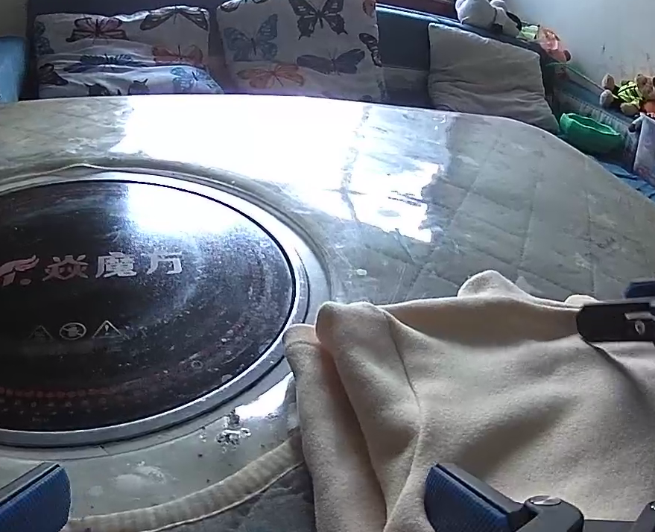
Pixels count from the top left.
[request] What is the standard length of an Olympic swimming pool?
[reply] An Olympic swimming pool is 50 metres long.
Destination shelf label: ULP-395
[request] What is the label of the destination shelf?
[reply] ULP-395
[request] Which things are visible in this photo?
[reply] A table with a round black hob, a cream cloth item, several cushions, some soft toys, a green container and parts of grippers are visible.
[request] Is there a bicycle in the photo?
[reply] No, there is no bicycle in the photo.
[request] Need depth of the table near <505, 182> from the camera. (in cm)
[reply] I'd estimate 48.0 centimetres.
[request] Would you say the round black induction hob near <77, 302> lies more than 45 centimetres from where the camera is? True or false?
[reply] false
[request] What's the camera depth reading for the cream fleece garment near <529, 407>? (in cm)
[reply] The camera is 18.8 centimetres from the cream fleece garment near <529, 407>.
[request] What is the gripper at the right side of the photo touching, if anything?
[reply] A cream fabric item
